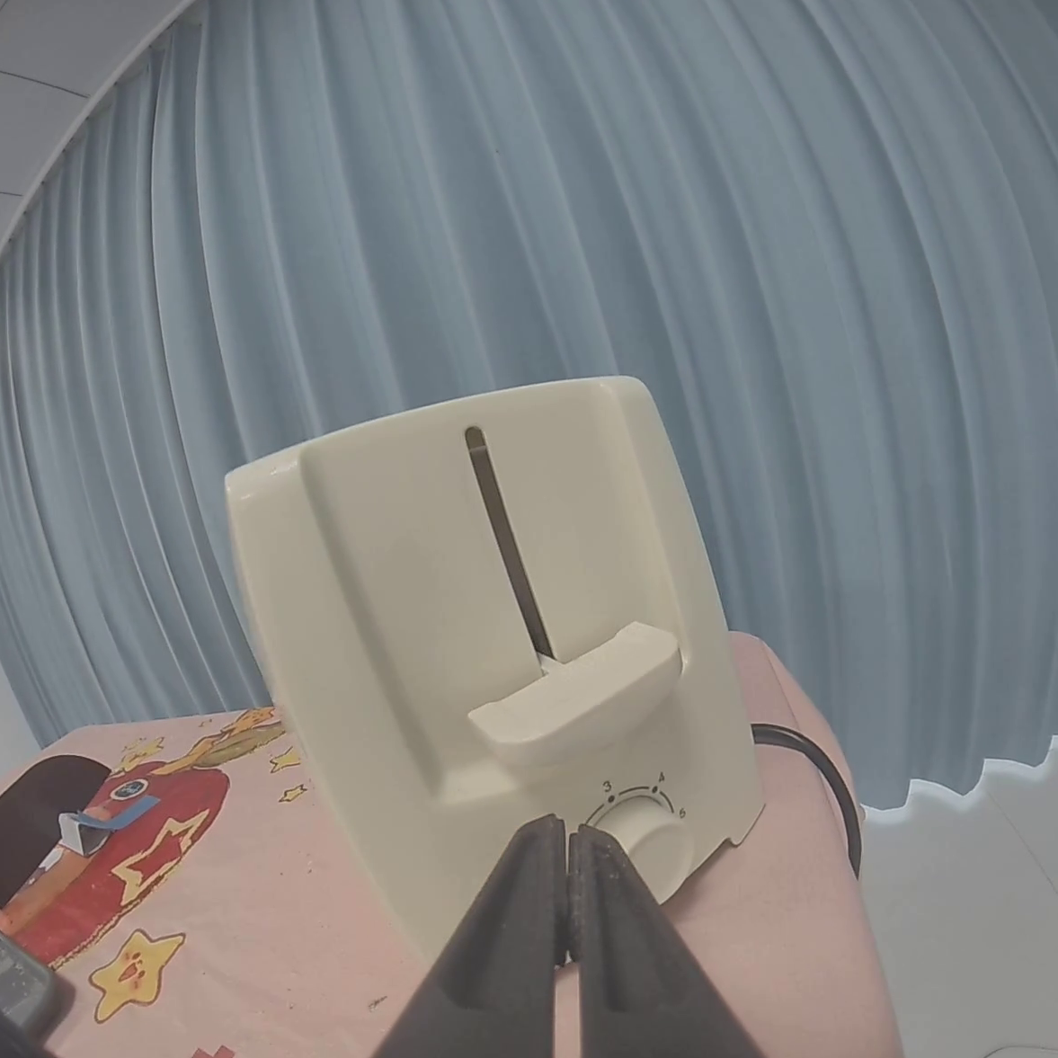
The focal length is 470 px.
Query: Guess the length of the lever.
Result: 0.045 meters
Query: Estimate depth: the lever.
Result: 0.095 meters
